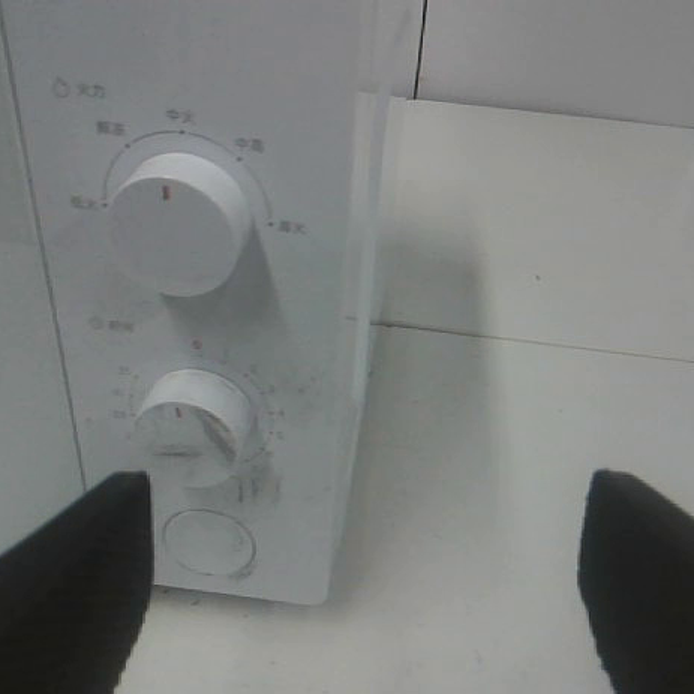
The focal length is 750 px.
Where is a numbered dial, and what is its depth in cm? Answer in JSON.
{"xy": [182, 221], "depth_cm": 20.0}
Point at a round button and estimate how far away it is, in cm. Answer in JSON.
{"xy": [206, 540], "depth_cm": 28.9}
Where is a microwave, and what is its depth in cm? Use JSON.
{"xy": [138, 186], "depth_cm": 19.7}
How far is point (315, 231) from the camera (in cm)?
21.6
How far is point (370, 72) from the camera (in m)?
0.209
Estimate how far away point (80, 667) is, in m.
0.092
